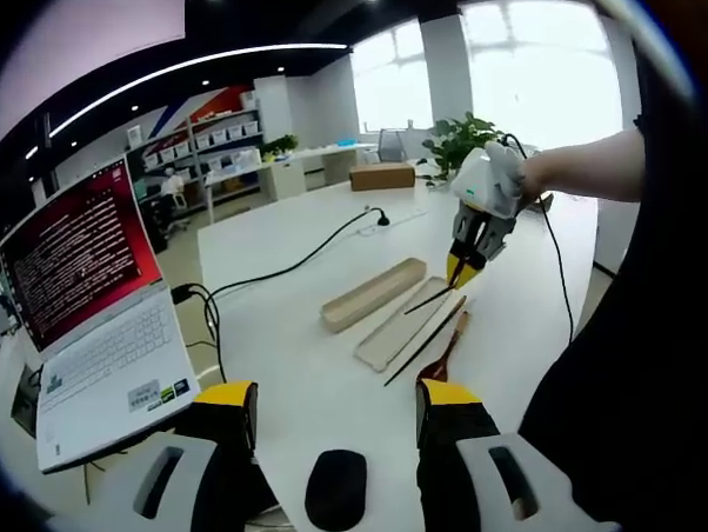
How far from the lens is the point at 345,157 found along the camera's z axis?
317.6 cm

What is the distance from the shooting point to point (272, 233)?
0.747m

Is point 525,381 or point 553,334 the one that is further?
point 553,334

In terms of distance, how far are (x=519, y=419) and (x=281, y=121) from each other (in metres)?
5.409

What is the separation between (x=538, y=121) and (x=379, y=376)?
2.767m

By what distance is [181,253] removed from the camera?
97.85 inches

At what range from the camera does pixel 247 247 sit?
691 mm

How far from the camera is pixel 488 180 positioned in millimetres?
218

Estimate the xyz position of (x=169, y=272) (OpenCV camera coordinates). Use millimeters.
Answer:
(-1942, 58, 2133)

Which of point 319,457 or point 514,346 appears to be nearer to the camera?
point 319,457

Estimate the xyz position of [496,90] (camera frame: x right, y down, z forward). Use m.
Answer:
(1.534, -1.882, 1.854)

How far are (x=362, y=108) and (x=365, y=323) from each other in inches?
171.11

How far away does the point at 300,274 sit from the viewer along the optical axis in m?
0.529

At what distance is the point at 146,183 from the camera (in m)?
3.238

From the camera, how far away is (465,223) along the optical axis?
30.2 cm

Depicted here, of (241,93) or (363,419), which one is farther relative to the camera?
(241,93)

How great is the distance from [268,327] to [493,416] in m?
0.368

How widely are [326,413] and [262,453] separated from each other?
0.316ft

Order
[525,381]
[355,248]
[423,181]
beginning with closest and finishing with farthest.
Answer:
[525,381] → [355,248] → [423,181]

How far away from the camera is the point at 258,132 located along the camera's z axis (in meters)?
4.165

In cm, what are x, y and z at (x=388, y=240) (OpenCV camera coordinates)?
(8.3, -6.1, 59.9)

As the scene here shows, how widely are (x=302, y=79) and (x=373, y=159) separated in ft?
10.354

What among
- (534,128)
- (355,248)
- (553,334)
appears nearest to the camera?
(553,334)
